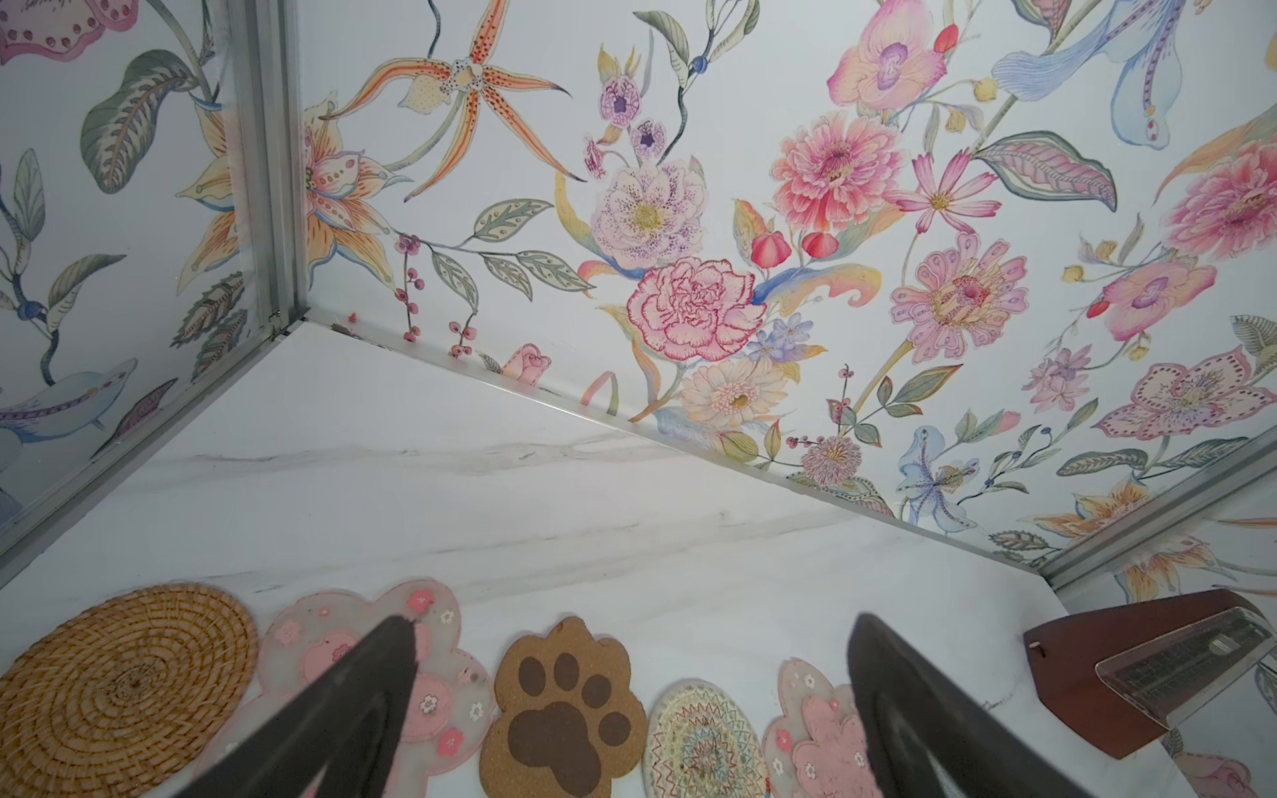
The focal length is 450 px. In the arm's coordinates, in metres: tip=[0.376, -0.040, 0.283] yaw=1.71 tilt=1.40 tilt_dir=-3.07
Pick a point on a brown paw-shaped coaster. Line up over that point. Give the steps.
Brown paw-shaped coaster: at (565, 741)
Where the gripper would land: below the picture
Offset right in the picture ≈ 0.062 m
Offset up in the picture ≈ 0.066 m
Picture right, in the arm's axes = (cos(yaw), sin(yaw)) = (cos(1.71), sin(1.71)) = (-0.139, 0.990)
Picture up, in the arm's axes = (-sin(yaw), cos(yaw)) = (-0.990, -0.139)
Move = offset right × picture right + offset up × picture up = 0.062 × (-0.139, 0.990) + 0.066 × (-0.990, -0.139) = (-0.074, 0.052) m
New position = tip + move = (0.376, -0.040) + (-0.074, 0.052) = (0.302, 0.012) m
Distance to move = √((-0.074)² + 0.052²) = 0.090 m
Lined up to begin with (within 0.02 m)? 0.090 ≥ 0.02, so no
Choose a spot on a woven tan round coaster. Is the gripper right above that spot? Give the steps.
Woven tan round coaster: at (117, 696)
Where the gripper would land: below the picture
Offset right in the picture ≈ -0.192 m
Offset up in the picture ≈ 0.058 m
Picture right, in the arm's axes = (cos(yaw), sin(yaw)) = (cos(1.71), sin(1.71)) = (-0.139, 0.990)
Picture up, in the arm's axes = (-sin(yaw), cos(yaw)) = (-0.990, -0.139)
Move = offset right × picture right + offset up × picture up = -0.192 × (-0.139, 0.990) + 0.058 × (-0.990, -0.139) = (-0.031, -0.198) m
New position = tip + move = (0.376, -0.040) + (-0.031, -0.198) = (0.345, -0.238) m
Distance to move = √((-0.031)² + (-0.198)²) = 0.200 m
Lined up (within 0.02 m)? 0.200 ≥ 0.02, so no
